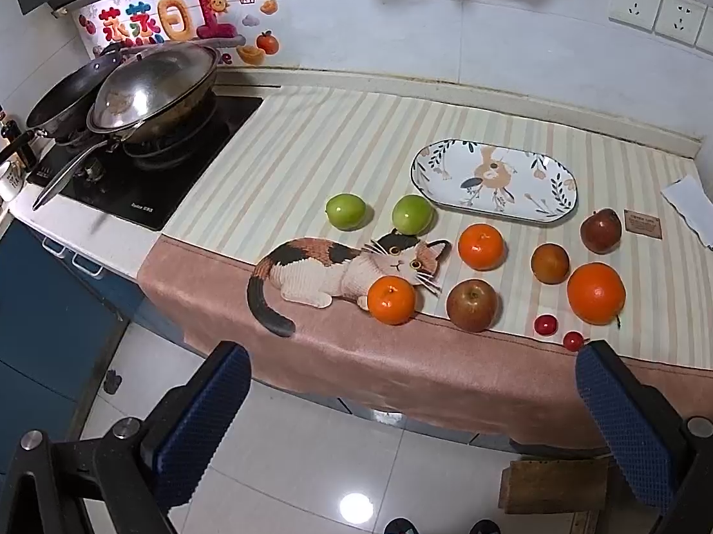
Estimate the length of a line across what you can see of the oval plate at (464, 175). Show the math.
Real span ≈ 28.3 cm
Opposite edges: (411, 166), (576, 194)
Apparent span = √((576 − 411)² + (194 − 166)²) = 167 px
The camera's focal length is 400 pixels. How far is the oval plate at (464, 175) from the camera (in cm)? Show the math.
Distance = focal length × real span ÷ apparent span = 400 × 28.3 ÷ 167 = 67.8 cm
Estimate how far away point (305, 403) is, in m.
1.162
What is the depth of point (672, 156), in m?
0.718
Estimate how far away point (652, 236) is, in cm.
58.9
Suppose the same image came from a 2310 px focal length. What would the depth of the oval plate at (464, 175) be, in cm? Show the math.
Distance = focal length × real span ÷ apparent span = 2310 × 28.3 ÷ 167 = 391.5 cm
